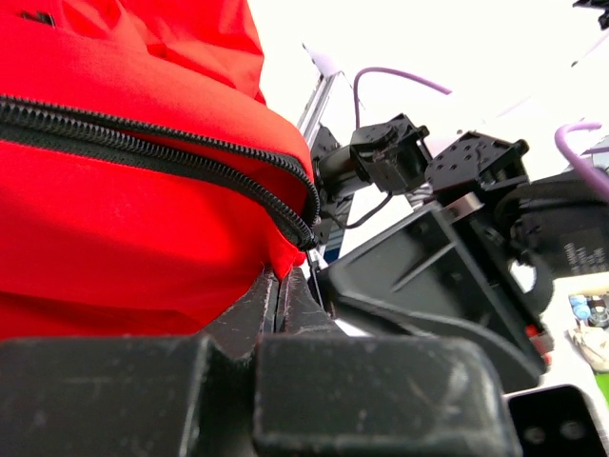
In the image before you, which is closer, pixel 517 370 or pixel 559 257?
pixel 517 370

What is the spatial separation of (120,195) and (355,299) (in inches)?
3.67

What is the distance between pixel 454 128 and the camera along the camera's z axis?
0.40 metres

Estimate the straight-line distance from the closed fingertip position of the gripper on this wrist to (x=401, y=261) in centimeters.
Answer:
5.8

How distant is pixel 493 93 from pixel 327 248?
25.9 cm

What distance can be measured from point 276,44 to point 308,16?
0.14 metres

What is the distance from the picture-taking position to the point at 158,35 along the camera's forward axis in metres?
0.30

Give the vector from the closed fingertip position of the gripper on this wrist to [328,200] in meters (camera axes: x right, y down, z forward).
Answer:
(0.048, -0.060, 0.357)

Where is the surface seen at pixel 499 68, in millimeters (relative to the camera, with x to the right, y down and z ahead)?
(344, -279, 629)

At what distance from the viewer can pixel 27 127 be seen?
9.7 centimetres

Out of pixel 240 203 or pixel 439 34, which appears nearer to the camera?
pixel 240 203

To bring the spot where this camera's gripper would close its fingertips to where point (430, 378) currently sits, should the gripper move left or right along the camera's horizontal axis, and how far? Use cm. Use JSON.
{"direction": "right", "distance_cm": 1.7}

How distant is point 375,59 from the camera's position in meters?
0.67

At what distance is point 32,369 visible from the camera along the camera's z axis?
3.2 centimetres

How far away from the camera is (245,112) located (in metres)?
0.13

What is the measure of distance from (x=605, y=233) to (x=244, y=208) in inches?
7.96

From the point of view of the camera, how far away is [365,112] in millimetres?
753

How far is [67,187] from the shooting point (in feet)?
0.37

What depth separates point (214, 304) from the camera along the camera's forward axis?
166 millimetres

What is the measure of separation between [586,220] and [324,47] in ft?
1.88

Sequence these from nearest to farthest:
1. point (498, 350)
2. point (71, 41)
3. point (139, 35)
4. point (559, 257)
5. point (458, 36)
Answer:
point (71, 41)
point (498, 350)
point (559, 257)
point (139, 35)
point (458, 36)

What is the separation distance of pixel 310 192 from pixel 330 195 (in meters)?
0.37

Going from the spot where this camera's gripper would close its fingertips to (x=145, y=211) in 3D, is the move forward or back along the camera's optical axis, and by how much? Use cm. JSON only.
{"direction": "back", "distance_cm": 2.5}

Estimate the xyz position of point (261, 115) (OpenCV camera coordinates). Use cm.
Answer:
(-1.3, -4.2, 13.4)

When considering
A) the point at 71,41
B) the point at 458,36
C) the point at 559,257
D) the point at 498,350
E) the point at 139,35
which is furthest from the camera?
the point at 458,36

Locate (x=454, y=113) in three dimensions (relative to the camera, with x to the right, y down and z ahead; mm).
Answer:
(171, -129, 403)
